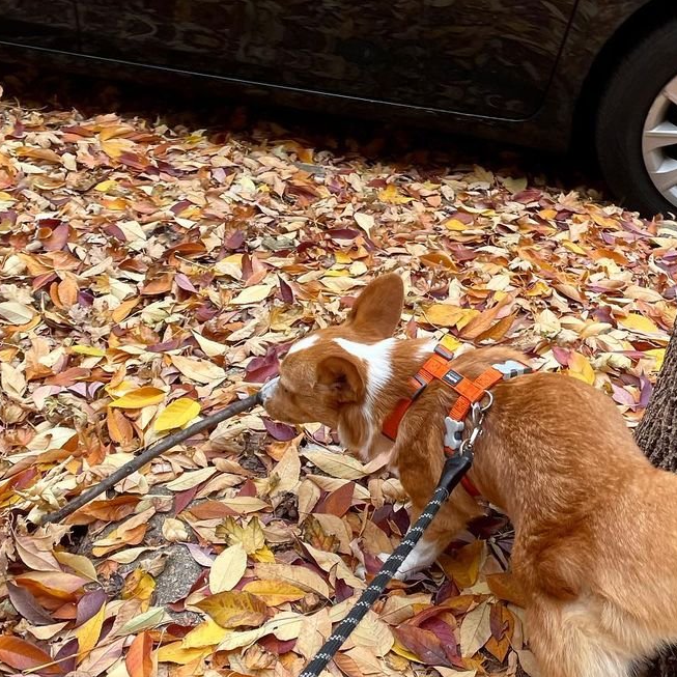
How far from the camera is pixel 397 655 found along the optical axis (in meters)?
2.39

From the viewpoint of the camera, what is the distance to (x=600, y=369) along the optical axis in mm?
3307

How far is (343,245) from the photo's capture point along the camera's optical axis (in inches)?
161

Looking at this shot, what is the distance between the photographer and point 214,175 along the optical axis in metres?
4.49

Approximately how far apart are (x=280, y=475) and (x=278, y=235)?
1494mm

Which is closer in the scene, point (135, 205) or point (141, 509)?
point (141, 509)

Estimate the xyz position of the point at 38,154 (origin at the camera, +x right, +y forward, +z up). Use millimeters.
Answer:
(-1486, 4530, 908)

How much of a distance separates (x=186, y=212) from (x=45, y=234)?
634 millimetres

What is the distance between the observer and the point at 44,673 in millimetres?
2360

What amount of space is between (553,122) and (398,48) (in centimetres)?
82

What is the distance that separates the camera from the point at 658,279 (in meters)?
3.81

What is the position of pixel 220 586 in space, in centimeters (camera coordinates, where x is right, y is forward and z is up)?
(-34, 254, -73)

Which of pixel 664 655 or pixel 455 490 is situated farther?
pixel 455 490

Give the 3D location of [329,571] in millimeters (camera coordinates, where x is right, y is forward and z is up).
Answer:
(-27, 2628, -715)

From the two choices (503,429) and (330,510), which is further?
(330,510)

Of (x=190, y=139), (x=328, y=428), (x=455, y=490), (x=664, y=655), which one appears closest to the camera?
(x=664, y=655)

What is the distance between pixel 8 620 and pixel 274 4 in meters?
3.03

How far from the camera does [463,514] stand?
2.57 metres

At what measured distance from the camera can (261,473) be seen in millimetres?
3011

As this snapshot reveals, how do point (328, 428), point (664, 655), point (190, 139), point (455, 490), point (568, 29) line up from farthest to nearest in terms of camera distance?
point (190, 139) > point (568, 29) > point (328, 428) > point (455, 490) > point (664, 655)

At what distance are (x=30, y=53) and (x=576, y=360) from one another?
326cm

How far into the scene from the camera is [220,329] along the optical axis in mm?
3608

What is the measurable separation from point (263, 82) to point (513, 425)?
9.12 ft
